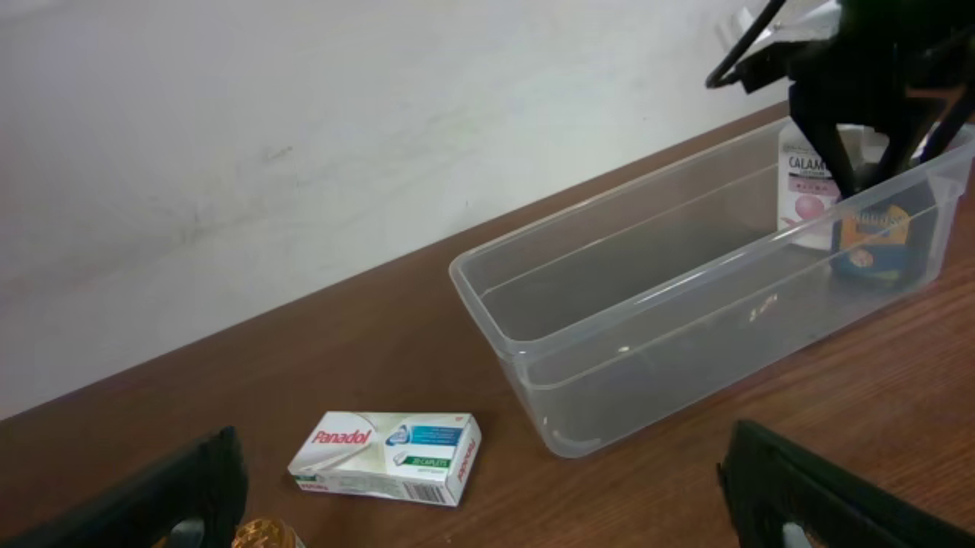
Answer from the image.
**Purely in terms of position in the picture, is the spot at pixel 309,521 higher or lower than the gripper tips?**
Lower.

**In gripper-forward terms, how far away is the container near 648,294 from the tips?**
16 centimeters.

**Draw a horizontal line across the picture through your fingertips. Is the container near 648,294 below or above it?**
Above.

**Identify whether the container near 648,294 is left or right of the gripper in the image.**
Right.

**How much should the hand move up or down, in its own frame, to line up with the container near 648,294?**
Down by 5 centimeters.

